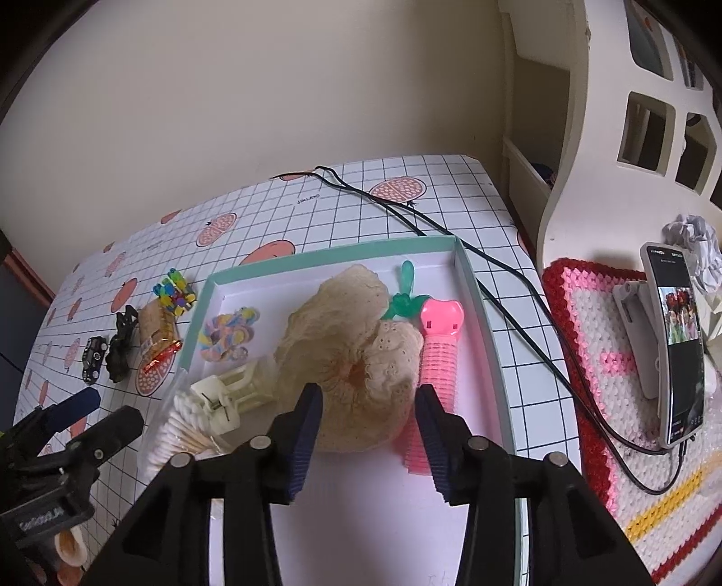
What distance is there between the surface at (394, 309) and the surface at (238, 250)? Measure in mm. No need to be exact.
Around 211 mm, point to point.
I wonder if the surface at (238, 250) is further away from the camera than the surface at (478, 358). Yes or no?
Yes
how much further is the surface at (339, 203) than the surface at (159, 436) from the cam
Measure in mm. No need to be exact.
My estimate is 187 mm.
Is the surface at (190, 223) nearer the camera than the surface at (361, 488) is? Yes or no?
No
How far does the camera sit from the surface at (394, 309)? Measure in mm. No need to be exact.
The camera is 198 mm from the surface at (394, 309).
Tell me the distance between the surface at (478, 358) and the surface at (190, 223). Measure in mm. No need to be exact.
It's about 463 mm.
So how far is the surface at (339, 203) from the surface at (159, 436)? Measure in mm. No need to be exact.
The distance is about 294 mm.
